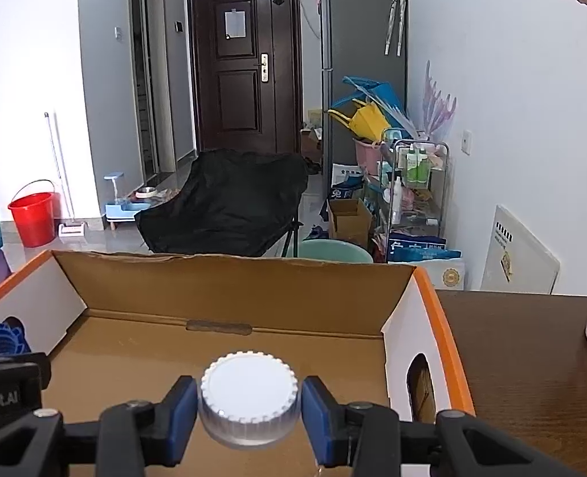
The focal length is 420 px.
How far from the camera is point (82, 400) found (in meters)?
0.267

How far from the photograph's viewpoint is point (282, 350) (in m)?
0.332

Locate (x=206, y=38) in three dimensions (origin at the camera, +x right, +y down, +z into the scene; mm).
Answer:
(-876, -2163, 4122)

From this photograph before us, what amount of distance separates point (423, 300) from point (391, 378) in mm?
60

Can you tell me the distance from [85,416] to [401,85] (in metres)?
2.780

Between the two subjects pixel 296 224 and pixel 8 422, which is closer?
pixel 8 422

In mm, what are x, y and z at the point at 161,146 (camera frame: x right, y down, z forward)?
(-1184, -864, 3695)

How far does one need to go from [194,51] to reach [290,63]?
1.041 metres

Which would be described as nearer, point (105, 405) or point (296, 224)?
point (105, 405)

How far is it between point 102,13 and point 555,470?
10.231 feet

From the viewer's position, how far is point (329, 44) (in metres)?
2.569

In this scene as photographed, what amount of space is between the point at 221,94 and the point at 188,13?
993 millimetres

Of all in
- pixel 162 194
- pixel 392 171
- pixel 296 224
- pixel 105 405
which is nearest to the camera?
pixel 105 405

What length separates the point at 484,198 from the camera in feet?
4.550

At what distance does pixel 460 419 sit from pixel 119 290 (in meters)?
0.332

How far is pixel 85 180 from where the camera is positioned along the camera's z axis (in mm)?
2485

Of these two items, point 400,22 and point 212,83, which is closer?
point 400,22

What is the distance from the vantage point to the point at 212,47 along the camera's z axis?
4.156 m

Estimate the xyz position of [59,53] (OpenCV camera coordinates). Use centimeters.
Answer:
(-139.7, -119.3, 216.2)

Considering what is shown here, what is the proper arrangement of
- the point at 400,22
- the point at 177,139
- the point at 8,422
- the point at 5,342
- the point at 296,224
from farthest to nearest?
1. the point at 177,139
2. the point at 400,22
3. the point at 296,224
4. the point at 5,342
5. the point at 8,422

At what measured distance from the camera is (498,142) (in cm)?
125.9

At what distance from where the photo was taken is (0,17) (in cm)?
202.9

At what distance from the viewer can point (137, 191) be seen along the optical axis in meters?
2.963
